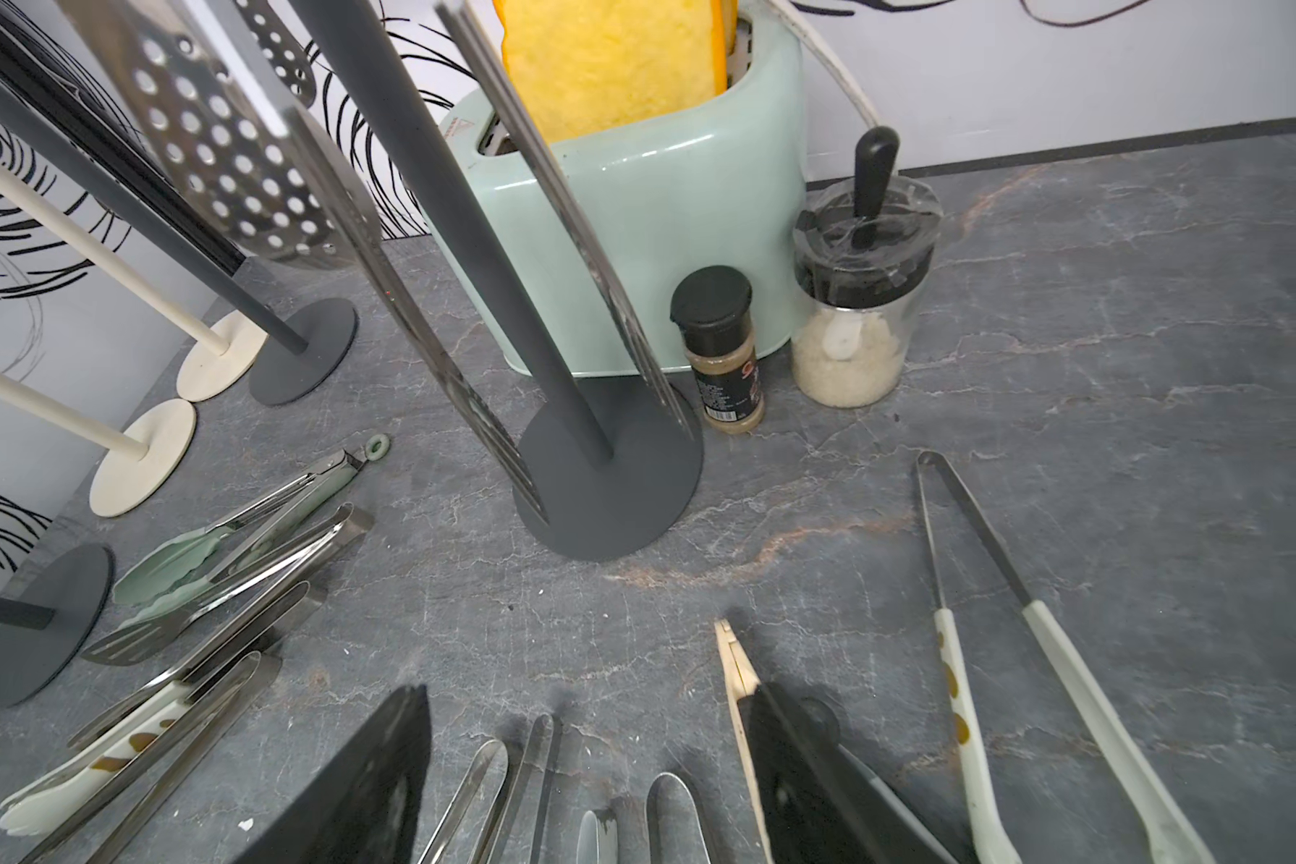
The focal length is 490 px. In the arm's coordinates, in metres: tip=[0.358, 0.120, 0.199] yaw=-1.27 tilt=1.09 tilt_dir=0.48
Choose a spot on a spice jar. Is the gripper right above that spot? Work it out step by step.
Spice jar: at (710, 305)
Spot straight below the gripper: (711, 758)
Gap right in the picture ~ 0.036 m
Gap up in the picture ~ 0.176 m
Picture right, in the arm's axes = (cos(yaw), sin(yaw)) = (cos(-1.27), sin(-1.27)) = (0.296, -0.955)
Picture up, in the arm's axes = (-sin(yaw), cos(yaw)) = (0.955, 0.296)
Move = gap right * picture right + gap up * picture up = 0.036 * (0.296, -0.955) + 0.176 * (0.955, 0.296) = (0.179, 0.018) m
New position = tip + move = (0.358, 0.120) + (0.179, 0.018) = (0.537, 0.138) m
Length of the move = sqrt(0.179**2 + 0.018**2) = 0.180 m
Lined up (within 0.02 m)? 0.180 >= 0.02, so no
